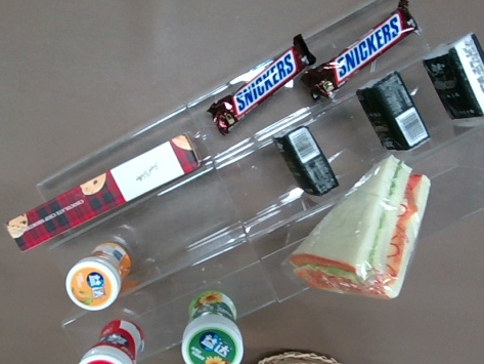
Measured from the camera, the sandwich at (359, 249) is 30.6 centimetres away.
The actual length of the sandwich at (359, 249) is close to 14.2 centimetres.
